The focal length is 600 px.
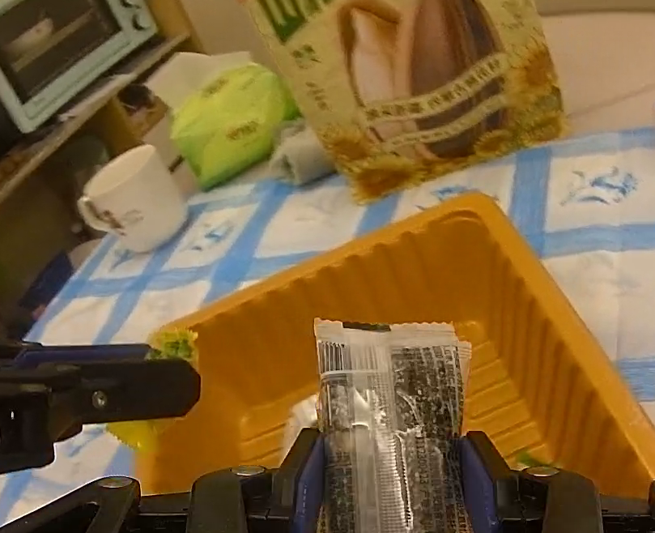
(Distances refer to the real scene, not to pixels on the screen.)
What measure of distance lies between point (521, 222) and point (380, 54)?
6.16 inches

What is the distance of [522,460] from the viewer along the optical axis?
0.860 ft

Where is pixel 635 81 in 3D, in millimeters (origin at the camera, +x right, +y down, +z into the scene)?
(276, -174, 484)

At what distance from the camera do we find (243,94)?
625mm

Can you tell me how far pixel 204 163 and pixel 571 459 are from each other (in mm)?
501

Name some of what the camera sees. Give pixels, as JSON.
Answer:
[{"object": "clear snack packet", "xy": [391, 437]}]

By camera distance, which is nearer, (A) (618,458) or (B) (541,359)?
(A) (618,458)

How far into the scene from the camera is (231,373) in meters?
0.36

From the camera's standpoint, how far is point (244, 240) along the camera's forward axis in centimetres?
52.9

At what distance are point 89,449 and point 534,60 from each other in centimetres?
44.0

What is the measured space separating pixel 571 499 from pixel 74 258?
4.176ft

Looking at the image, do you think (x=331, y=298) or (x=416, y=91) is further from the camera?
(x=416, y=91)

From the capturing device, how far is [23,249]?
4.454 feet

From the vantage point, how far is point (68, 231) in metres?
1.42

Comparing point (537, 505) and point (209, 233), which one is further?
point (209, 233)

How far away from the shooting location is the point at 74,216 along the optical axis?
1.41 meters

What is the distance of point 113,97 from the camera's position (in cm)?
117.0

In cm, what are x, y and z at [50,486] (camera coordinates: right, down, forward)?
(-20.9, 15.8, 39.5)
